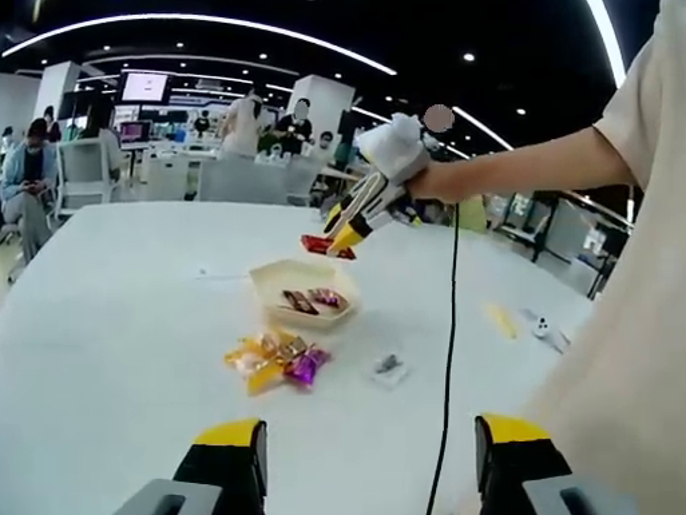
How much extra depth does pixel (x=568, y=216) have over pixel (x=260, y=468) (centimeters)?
430 cm

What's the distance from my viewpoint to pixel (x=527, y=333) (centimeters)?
62 cm

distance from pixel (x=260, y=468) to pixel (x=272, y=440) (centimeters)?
21 cm

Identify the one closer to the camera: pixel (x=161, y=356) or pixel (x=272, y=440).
Pixel (x=272, y=440)

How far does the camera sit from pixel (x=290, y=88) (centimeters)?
540 cm

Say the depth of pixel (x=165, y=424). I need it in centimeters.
22 cm

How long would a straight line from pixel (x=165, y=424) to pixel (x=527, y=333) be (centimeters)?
79 cm

